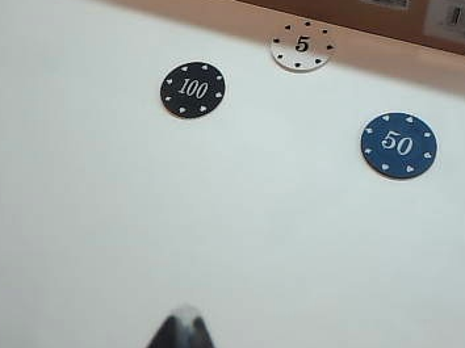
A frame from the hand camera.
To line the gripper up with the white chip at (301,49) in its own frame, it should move 0.040 m to the right and 0.086 m down.
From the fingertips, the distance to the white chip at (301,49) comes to 0.271 m.
